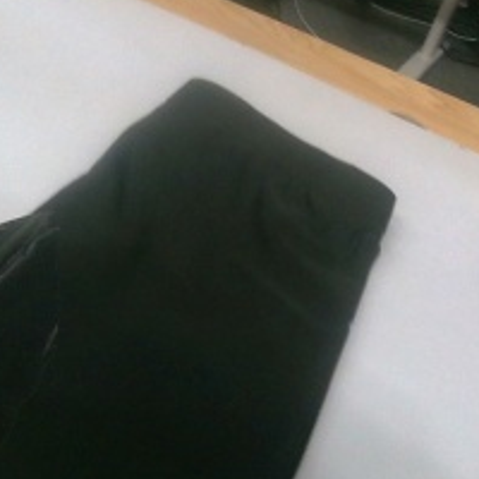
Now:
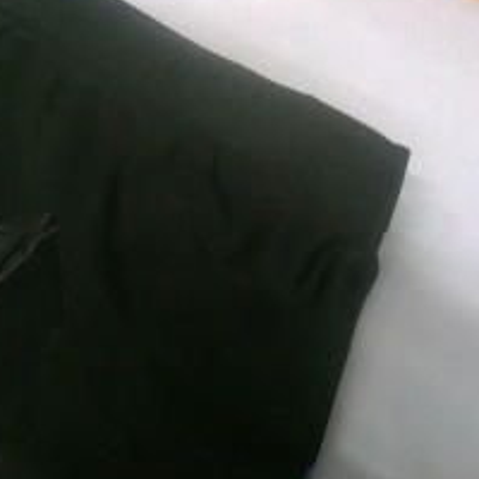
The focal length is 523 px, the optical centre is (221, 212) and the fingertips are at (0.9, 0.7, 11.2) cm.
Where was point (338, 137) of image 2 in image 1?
[365, 183]
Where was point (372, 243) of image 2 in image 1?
[380, 233]
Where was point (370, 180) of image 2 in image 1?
[375, 200]
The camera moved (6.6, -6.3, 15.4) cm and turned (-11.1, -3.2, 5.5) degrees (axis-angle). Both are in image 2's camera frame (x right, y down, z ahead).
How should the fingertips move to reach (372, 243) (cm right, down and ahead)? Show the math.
Same point in image 1: (380, 233)
Lens distortion: small
With the camera's turn undone = (380, 233) rotated by (11.1, 3.2, -5.5) degrees = (411, 113)
Shift in y = 113 - 243 = -130 px
Pixels from centre = 113 - 212 = -99 px
Depth = (focal length * move down - pixels from centre * move ahead) / shift = (523 * (-6.3) - (-99) * 15.4) / (-130) = (-3294.9 - (-1524.6)) / (-130) = -1770.3 / (-130) = 13.6 cm
Right of the camera = (x - centre x) * depth / focal length = (372 - 221) * 13.6 / 523 = 3.9 cm
Down from the camera = (y - centre y) * depth / focal length = (243 - 212) * 13.6 / 523 = 0.8 cm
Offset = (right, down, depth) - fingertips = (3.9, 0.8, 13.6) - (0.9, 0.7, 11.2) = (3.0, 0.1, 2.4) cm
Between the fingers? no
